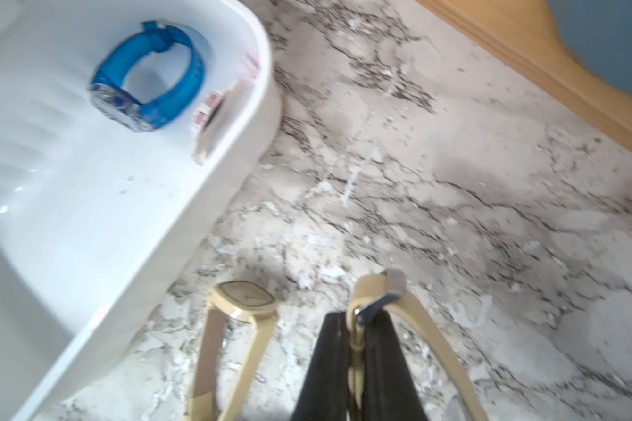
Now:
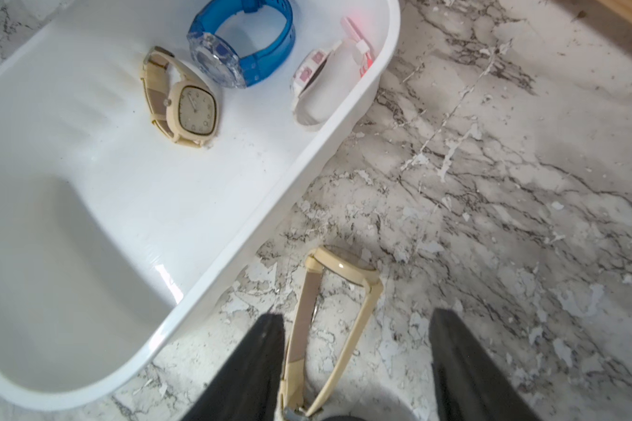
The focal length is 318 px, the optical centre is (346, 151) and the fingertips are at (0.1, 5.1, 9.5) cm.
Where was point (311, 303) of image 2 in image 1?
[216, 339]
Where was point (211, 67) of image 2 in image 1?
[115, 116]
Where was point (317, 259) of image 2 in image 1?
[213, 298]
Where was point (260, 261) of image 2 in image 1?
[173, 299]
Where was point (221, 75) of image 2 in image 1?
[125, 122]
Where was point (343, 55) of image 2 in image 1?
[240, 94]
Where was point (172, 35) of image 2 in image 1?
[81, 83]
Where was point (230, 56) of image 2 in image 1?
[130, 106]
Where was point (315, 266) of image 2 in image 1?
[215, 303]
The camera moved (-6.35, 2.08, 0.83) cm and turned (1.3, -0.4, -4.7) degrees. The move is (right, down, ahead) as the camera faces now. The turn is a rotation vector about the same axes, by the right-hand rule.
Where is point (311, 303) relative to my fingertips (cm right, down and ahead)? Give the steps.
In image 1: (216, 339)
Lens distortion: small
Corrected for the turn = (216, 339) rotated by (-1.3, 0.4, 4.7) degrees = (201, 337)
Disparity in x = 201 - 311 = -110 px
Pixels from centre = 201 - 346 = -145 px
Depth = (focal length * move right - pixels from centre * move ahead) / disparity = (318 * (-6.35) - (-145) * 0.83) / (-110) = (-2019.3 - (-120.35)) / (-110) = -1898.95 / (-110) = 17.3 cm
Right of the camera ≈ -1.9 cm
Down from the camera ≈ 7.7 cm
Offset = (right, down, depth) - fingertips = (-1.9, 7.7, 17.3) - (0.1, 5.1, 9.5) = (-2.0, 2.6, 7.8) cm
Between the fingers? no
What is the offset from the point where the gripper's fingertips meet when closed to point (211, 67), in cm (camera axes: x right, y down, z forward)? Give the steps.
In image 1: (115, 116)
Lens distortion: small
Corrected for the turn = (115, 116) rotated by (-1.3, 0.4, 4.7) degrees = (122, 105)
Disparity in x = 122 - 211 = -89 px
Pixels from centre = 122 - 346 = -224 px
Depth = (focal length * move right - pixels from centre * move ahead) / disparity = (318 * (-6.35) - (-224) * 0.83) / (-89) = (-2019.3 - (-185.92)) / (-89) = -1833.38 / (-89) = 20.6 cm
Right of the camera ≈ -8.8 cm
Down from the camera ≈ -5.1 cm
Offset = (right, down, depth) - fingertips = (-8.8, -5.1, 20.6) - (0.1, 5.1, 9.5) = (-8.9, -10.2, 11.1) cm
Between the fingers? no
